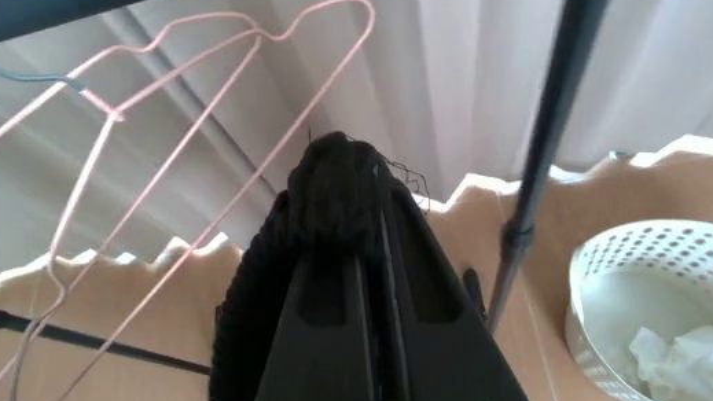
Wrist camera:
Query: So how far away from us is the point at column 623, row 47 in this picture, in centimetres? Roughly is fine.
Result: Its depth is about 86 cm.
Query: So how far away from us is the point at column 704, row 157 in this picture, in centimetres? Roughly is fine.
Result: Its depth is about 132 cm.
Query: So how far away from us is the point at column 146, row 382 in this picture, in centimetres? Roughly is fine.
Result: Its depth is about 136 cm.
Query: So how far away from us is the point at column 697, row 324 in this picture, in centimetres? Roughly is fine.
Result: Its depth is about 110 cm.
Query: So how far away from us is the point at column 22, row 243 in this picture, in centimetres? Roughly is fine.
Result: Its depth is about 131 cm.
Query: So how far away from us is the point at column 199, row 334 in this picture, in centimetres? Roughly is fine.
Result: Its depth is about 139 cm.
